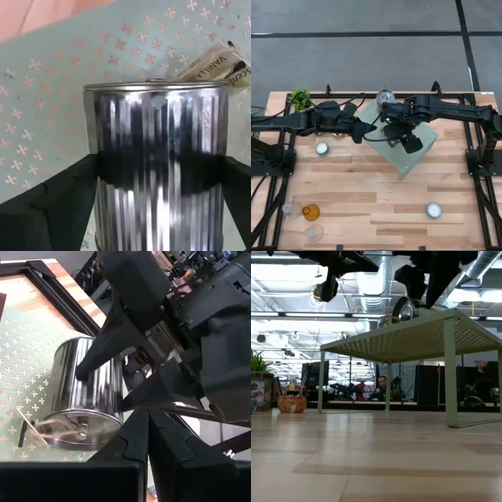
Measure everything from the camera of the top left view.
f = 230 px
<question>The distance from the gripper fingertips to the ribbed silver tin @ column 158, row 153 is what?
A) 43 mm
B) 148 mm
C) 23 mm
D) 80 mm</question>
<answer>C</answer>
